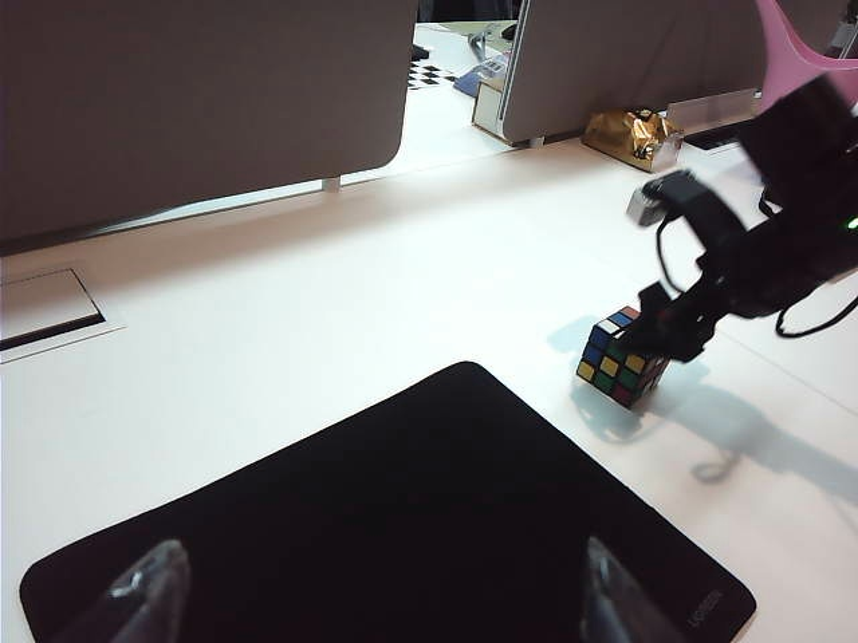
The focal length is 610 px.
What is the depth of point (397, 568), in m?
0.387
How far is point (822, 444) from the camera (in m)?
0.545
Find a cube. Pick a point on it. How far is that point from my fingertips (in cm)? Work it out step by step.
Where the fingertips would meet: pixel (381, 566), depth ≈ 9.5 cm
Cube: pixel (621, 374), depth ≈ 53.3 cm
Forward = object depth − fingertip depth = 53.3 − 9.5 = 43.8 cm
Right of the fingertips ≈ 16.7 cm
Down from the fingertips ≈ 0.7 cm
Straight-line distance = √(forward² + right² + down²) = √(43.8² + 16.7² + 0.7²) = 46.9 cm
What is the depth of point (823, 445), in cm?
54.6
